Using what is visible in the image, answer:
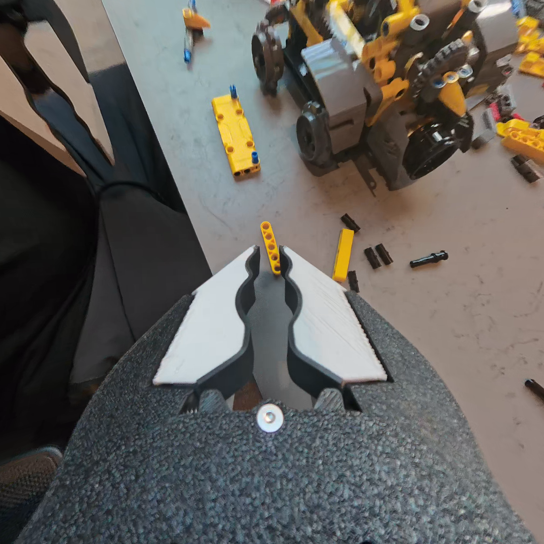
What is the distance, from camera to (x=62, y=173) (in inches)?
9.72

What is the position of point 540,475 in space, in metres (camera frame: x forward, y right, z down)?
(0.136, 0.161, 0.121)

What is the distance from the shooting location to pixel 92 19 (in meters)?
1.17

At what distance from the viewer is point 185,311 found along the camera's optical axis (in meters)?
0.09

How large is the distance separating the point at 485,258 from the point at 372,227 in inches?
3.27

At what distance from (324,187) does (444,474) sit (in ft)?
0.57

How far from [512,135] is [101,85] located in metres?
0.51

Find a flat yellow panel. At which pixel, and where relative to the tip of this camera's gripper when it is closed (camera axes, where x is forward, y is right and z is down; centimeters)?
(236,137), offset (3.0, -2.8, -9.3)

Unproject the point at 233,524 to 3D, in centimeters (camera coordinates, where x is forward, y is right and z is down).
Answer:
(3.8, -0.6, 4.2)

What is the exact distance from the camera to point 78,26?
1162 mm

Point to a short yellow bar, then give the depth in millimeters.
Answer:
(343, 254), 161 millimeters

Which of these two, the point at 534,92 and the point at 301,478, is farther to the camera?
the point at 534,92

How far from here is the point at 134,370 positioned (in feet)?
0.21

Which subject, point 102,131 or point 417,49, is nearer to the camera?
point 417,49

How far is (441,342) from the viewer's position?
154mm

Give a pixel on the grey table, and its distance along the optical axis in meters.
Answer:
(441, 338), 0.155 meters

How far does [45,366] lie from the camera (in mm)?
226

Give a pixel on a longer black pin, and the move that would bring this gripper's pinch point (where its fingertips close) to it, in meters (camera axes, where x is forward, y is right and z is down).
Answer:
(429,259), offset (0.009, 0.112, 0.005)

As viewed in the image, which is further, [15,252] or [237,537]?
[15,252]

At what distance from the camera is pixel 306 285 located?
3.98 inches

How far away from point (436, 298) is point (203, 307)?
0.16 meters
